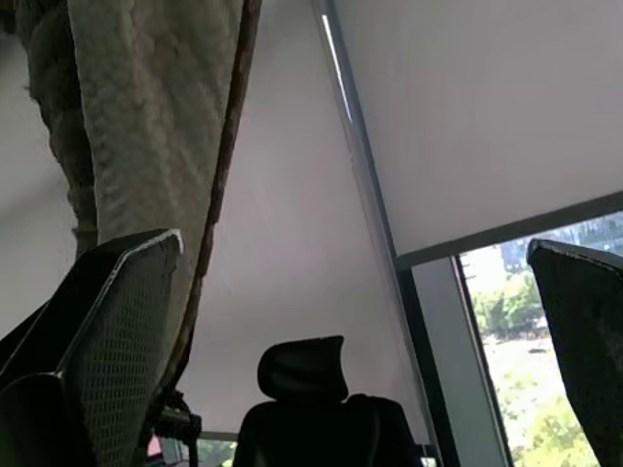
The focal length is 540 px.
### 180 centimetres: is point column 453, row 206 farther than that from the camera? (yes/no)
No.

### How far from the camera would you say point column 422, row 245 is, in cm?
106.6 centimetres.

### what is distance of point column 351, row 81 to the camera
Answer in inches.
44.4 inches.

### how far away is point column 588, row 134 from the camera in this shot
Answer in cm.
86.5 centimetres.

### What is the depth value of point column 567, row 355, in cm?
9.1 centimetres.

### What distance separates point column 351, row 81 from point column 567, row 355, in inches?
43.0 inches.

